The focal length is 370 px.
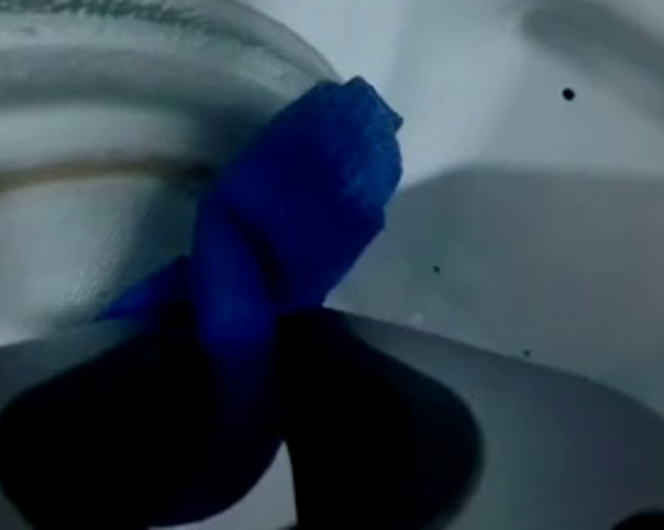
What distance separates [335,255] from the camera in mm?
100

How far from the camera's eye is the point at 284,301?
10.3cm

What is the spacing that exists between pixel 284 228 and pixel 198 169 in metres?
0.03

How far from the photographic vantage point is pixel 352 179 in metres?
0.09

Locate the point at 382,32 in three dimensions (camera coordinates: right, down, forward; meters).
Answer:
(0.018, -0.066, 0.095)

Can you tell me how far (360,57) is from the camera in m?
0.10

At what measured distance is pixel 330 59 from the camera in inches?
3.48

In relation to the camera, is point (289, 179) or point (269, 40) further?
point (289, 179)

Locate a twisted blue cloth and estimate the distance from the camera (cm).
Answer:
(299,211), 9.3 cm

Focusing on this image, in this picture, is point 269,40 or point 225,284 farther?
point 225,284

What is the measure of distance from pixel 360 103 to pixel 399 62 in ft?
0.12

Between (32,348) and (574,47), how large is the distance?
15.0 centimetres

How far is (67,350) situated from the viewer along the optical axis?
0.231ft

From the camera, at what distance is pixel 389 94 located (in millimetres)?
121

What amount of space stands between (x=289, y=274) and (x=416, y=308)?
0.15 metres

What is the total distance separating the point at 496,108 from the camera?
4.57 inches

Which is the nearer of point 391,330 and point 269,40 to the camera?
point 269,40

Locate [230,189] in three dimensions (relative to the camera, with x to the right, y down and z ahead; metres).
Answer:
(-0.025, -0.018, 0.090)
